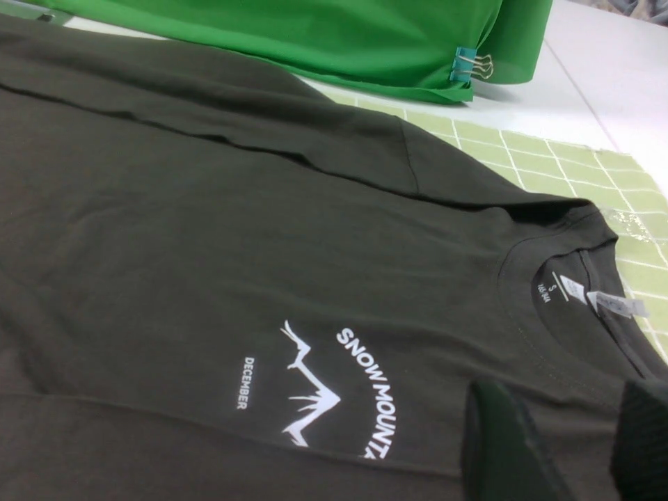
Operator: How far does the point at column 195, row 350 lie from the point of view of this shot?
Robot: 30.3 centimeters
Operator: Compare the point at column 207, row 462 with the point at column 576, row 460: which one is closer to the camera?
Robot: The point at column 207, row 462
Operator: What's the length of the vector from the point at column 261, row 336 to the point at column 181, row 454?
Robot: 7.9 centimeters
Operator: Between the point at column 576, row 460 and the point at column 195, row 350, what's the distance?
Robot: 19.1 centimeters
Operator: the point at column 181, row 454 or the point at column 145, row 314 nearer to camera
Robot: The point at column 181, row 454
Operator: I want to know how far the point at column 261, row 336 is from the camera.
Robot: 32.1 centimeters
Operator: For this image, determine the depth of the point at column 303, row 273.
Robot: 37.1 centimeters
Operator: I want to know how far the point at column 207, row 462 is from the point at column 303, row 273.
Robot: 14.0 centimeters
